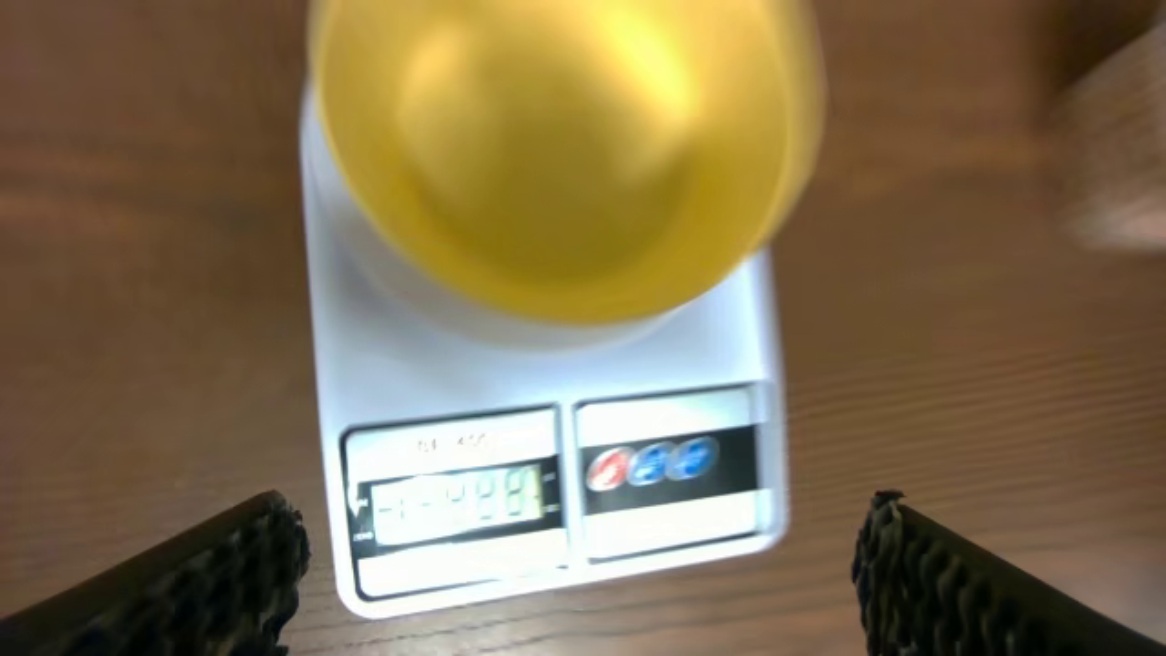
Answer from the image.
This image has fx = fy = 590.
The move from the pale-yellow bowl at (572, 137) to the white scale at (556, 456) in camera left/right, up/down and forward/back is 0.6 centimetres left, 10.0 centimetres down and 1.5 centimetres forward.
The vertical direction in the picture that takes the pale-yellow bowl at (572, 137) to the display is down.
